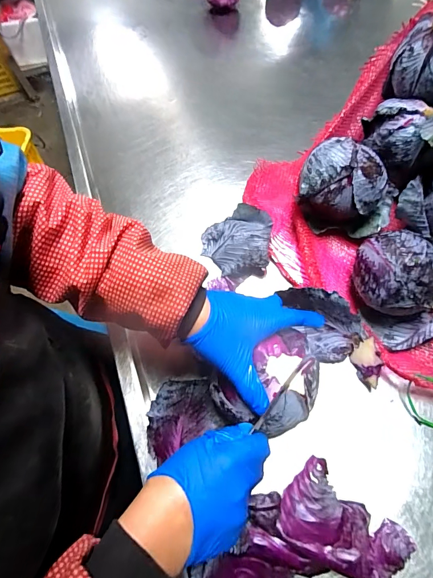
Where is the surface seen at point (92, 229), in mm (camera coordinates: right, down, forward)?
(-116, -59, 329)

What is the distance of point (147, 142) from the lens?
2.271 ft

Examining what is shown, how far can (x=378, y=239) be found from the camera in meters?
0.439

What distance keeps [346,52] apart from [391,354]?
716 millimetres

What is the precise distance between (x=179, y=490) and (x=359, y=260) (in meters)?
0.335

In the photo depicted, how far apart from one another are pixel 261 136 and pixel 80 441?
60.5cm

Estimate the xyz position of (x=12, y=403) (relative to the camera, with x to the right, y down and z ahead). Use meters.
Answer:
(-0.131, 0.071, 0.244)

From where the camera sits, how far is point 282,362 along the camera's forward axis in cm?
36.5

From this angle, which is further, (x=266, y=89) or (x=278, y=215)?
(x=266, y=89)

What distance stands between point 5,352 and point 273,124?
2.133ft

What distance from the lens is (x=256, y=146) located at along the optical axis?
0.658 meters

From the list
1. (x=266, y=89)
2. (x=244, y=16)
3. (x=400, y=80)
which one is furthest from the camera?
(x=244, y=16)

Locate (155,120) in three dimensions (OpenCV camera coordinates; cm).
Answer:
(-13.3, -37.6, 73.0)

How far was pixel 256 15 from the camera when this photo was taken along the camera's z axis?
89.1cm

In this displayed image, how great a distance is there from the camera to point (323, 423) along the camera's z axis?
0.458 metres

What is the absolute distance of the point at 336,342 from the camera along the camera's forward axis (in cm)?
47.0

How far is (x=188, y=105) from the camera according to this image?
0.752 metres

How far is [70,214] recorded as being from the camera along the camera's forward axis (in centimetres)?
31.9

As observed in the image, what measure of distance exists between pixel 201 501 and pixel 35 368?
0.165 metres

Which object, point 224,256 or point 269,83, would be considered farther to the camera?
point 269,83

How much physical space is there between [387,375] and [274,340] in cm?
17.9

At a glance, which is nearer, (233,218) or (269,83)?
(233,218)

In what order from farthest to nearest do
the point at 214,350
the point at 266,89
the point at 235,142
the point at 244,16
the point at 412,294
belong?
1. the point at 244,16
2. the point at 266,89
3. the point at 235,142
4. the point at 412,294
5. the point at 214,350
